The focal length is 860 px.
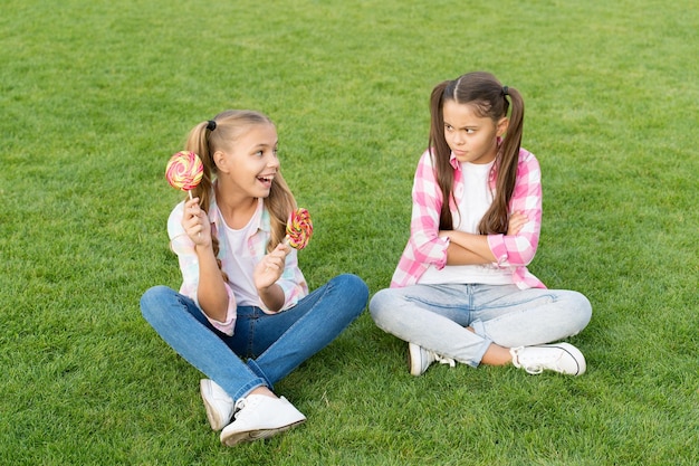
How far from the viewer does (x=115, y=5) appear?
34.7 ft

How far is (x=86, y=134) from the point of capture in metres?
6.36

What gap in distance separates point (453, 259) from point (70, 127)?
3.87m

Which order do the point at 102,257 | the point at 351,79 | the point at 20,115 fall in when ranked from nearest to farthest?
1. the point at 102,257
2. the point at 20,115
3. the point at 351,79

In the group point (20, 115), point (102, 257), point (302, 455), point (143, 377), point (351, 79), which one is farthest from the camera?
point (351, 79)

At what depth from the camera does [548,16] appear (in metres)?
10.6

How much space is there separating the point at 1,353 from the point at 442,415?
72.5 inches

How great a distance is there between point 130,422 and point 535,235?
1.81 metres

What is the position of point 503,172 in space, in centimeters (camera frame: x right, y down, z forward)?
(65, -25, 363)

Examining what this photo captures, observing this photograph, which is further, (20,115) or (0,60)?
(0,60)

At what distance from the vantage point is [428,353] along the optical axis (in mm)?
3541

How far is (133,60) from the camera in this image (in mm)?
8312

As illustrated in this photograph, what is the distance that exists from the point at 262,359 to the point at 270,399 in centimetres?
27

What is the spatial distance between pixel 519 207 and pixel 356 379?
103 centimetres

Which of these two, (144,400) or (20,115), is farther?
(20,115)

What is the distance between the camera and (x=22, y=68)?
796 centimetres

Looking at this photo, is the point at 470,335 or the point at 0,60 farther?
the point at 0,60

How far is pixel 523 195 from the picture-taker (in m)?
3.71

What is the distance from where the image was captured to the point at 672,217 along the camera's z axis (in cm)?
503

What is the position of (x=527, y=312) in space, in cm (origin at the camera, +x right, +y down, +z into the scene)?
(74, 33, 361)

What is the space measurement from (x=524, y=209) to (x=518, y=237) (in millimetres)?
147

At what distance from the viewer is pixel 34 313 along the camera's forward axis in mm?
3910

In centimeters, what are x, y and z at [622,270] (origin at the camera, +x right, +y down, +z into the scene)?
(140, 19, 442)
